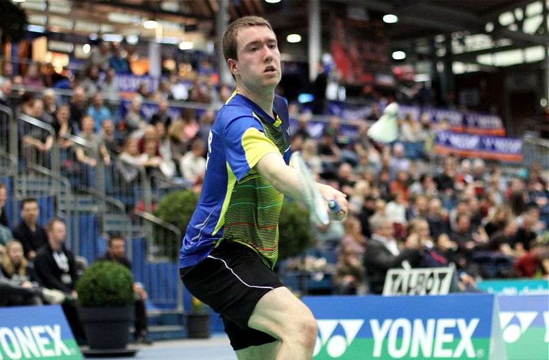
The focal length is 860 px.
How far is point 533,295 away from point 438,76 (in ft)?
101

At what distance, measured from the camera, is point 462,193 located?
1981 centimetres

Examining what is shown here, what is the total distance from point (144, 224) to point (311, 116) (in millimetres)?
9217

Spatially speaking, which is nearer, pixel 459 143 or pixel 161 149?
pixel 161 149

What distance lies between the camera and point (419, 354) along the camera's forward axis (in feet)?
20.3

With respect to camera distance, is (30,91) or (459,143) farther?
(459,143)

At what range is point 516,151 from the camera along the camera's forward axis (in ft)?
90.3

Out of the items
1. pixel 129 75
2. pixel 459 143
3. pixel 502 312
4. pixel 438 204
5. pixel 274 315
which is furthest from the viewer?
pixel 459 143

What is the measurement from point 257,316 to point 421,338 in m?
2.77

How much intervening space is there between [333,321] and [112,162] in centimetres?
738

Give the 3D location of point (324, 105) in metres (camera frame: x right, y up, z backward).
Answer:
(1.38, 2.06, -23.86)

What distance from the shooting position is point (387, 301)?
6.41m

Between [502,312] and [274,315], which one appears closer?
[274,315]

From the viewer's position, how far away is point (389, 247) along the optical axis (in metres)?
11.9

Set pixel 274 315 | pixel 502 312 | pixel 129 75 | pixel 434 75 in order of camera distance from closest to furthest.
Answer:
pixel 274 315
pixel 502 312
pixel 129 75
pixel 434 75

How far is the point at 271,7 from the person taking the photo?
2933cm

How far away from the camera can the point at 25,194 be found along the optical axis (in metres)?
12.4

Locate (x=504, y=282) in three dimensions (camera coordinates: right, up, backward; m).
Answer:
(2.98, -1.34, -11.13)

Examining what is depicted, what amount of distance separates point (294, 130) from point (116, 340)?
9530 mm

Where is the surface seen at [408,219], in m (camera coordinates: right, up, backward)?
(2.57, -0.77, -16.44)

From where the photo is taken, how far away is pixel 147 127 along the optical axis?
14.4m

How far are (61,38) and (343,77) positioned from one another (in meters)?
9.15

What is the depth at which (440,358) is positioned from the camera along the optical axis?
6102 millimetres
